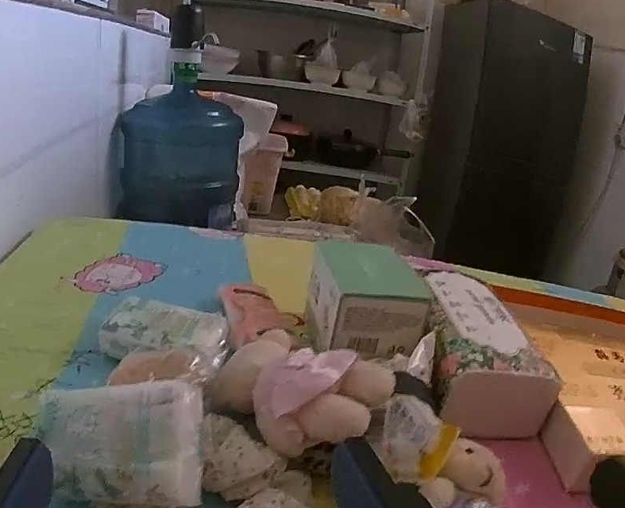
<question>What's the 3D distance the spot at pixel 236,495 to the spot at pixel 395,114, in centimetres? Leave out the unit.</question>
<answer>212.8</answer>
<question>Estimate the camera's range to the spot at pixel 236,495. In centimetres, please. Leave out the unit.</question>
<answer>20.4</answer>
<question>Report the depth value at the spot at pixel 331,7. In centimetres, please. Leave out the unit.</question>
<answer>182.0</answer>
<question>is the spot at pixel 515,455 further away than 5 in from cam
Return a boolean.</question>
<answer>True</answer>
